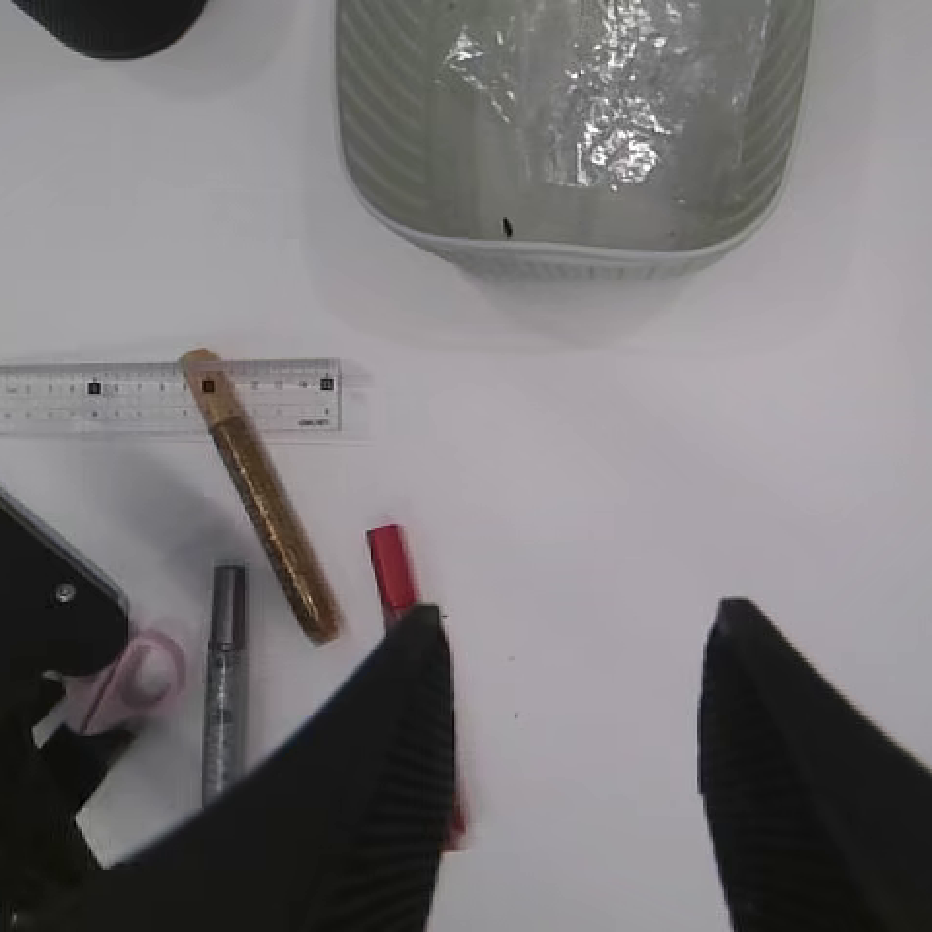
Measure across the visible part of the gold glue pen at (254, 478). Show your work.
True size ≈ 13.0 cm
Edge pixels: (195, 352), (331, 640)
Apparent size = √((331 - 195)² + (640 - 352)²) = 318 px
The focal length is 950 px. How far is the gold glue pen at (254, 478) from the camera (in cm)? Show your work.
Depth = focal length × true size / apparent size = 950 × 13.0 / 318 = 38.8 cm
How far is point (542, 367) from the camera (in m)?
0.396
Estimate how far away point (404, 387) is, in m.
0.397
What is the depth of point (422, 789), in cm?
9.6
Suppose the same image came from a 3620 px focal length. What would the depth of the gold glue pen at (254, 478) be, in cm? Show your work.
Depth = focal length × true size / apparent size = 3620 × 13.0 / 318 = 148.0 cm
